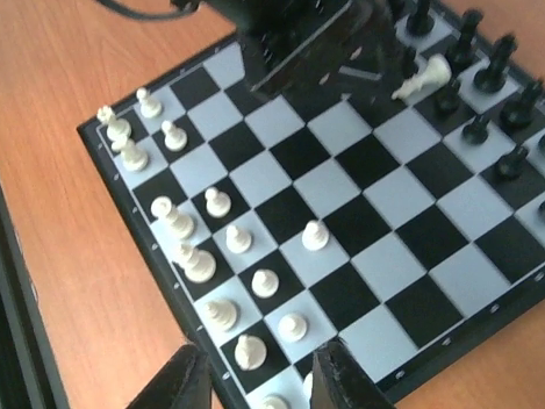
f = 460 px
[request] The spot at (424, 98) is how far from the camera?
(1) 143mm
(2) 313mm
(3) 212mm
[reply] 2
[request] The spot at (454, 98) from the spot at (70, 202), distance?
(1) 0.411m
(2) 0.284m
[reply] 2
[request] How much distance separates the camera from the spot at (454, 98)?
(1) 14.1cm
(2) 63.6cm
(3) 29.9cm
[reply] 3
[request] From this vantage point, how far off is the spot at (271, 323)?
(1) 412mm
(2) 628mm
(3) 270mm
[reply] 3
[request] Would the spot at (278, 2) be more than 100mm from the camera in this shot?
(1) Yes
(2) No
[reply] 1
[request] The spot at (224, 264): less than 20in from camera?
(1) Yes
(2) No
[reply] 1
